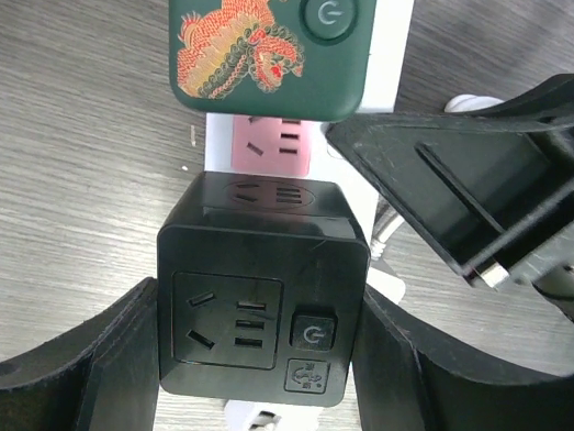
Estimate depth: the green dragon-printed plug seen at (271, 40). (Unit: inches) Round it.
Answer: 4 in
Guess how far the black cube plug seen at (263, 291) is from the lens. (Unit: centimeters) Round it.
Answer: 12 cm
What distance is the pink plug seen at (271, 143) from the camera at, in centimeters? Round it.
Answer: 17 cm
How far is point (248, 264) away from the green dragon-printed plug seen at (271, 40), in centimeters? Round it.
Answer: 6 cm
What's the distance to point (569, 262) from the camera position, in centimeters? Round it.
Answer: 18 cm
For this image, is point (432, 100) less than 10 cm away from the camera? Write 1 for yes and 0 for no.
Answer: 0
